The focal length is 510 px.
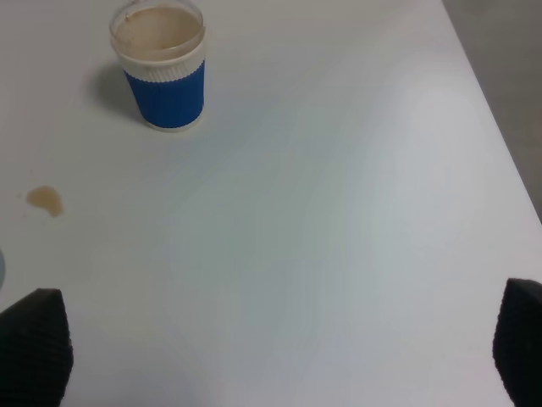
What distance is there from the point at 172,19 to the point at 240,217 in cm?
17.8

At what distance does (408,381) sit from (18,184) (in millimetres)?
333

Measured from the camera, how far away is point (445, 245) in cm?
39.3

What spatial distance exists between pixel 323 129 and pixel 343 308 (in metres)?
0.18

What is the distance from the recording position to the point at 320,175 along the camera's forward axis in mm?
434

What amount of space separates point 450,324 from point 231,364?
0.499 feet

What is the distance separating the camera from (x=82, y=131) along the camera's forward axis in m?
0.46

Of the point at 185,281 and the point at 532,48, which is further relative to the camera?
the point at 532,48

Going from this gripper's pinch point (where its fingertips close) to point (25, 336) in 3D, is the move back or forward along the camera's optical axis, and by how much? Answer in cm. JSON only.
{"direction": "back", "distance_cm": 2.0}

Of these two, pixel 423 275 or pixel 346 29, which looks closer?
pixel 423 275

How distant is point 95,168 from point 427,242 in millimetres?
277

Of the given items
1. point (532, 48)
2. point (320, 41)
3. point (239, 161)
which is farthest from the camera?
point (532, 48)

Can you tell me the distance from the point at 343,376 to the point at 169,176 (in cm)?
21.3

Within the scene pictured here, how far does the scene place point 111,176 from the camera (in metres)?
0.43

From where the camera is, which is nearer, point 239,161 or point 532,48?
point 239,161

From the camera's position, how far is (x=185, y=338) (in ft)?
1.12

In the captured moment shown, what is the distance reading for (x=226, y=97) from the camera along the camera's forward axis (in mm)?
491

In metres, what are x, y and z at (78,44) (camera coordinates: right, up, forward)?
(-0.197, 0.168, 0.533)

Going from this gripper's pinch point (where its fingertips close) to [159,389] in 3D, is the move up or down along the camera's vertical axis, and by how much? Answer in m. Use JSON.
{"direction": "down", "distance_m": 0.083}

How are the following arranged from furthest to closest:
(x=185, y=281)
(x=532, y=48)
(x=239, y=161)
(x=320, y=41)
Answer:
1. (x=532, y=48)
2. (x=320, y=41)
3. (x=239, y=161)
4. (x=185, y=281)

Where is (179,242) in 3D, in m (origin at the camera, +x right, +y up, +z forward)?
(-0.068, -0.027, 0.389)

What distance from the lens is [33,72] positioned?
504 millimetres

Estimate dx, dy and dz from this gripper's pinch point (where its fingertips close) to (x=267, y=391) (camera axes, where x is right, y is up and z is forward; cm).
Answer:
(-0.6, -8.5, 20.3)

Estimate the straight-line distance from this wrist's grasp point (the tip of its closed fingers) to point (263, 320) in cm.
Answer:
23.7

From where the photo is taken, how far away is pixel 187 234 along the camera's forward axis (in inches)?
15.50

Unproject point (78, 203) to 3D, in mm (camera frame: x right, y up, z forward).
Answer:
(-152, 2, 408)

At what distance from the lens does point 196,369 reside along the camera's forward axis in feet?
1.08
